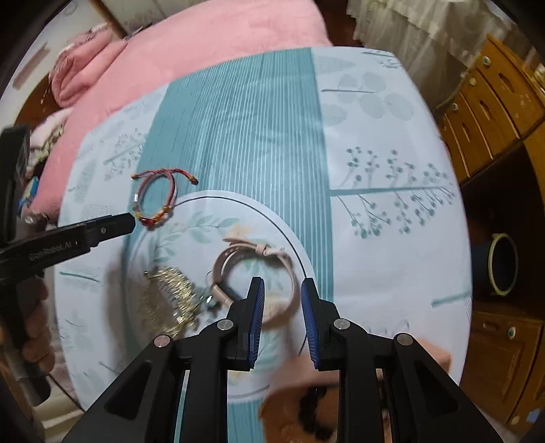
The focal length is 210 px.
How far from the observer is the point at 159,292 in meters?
0.18

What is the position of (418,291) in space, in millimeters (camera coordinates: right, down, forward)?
(114, 48, 142)

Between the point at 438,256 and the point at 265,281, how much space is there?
0.15 meters

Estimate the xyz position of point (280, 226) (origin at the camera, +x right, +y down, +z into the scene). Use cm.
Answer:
(-0.1, -0.6, 17.0)

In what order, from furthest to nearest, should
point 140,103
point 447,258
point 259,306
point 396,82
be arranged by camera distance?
1. point 140,103
2. point 396,82
3. point 447,258
4. point 259,306

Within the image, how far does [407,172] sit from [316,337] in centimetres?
16.7

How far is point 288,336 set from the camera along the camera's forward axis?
153 mm

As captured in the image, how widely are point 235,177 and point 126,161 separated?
187 millimetres

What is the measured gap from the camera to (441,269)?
0.14 m

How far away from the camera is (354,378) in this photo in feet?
0.16

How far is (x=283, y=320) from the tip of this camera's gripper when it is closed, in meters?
0.04

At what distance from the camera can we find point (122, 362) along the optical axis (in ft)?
0.56

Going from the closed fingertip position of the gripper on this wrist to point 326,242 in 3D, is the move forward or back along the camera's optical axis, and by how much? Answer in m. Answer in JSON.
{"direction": "forward", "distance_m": 0.033}

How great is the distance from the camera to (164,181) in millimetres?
200

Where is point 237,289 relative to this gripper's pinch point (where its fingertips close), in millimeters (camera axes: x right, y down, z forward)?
(-38, 8, 37)

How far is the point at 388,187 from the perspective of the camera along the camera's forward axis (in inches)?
6.37

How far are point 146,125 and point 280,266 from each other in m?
0.28

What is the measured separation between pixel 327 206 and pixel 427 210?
0.09 metres

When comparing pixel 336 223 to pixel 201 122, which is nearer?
pixel 336 223

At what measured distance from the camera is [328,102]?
18.6 centimetres

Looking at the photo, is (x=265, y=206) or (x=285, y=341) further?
(x=265, y=206)

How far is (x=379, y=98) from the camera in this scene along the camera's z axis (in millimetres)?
179

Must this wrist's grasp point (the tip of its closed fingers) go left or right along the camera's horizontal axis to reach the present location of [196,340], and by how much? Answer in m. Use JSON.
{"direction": "left", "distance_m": 0.035}

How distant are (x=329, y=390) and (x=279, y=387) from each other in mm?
55

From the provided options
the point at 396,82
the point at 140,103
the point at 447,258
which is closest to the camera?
the point at 447,258

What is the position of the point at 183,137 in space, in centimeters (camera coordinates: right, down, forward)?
(-11.6, -11.5, 20.8)

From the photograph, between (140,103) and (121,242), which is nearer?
(121,242)
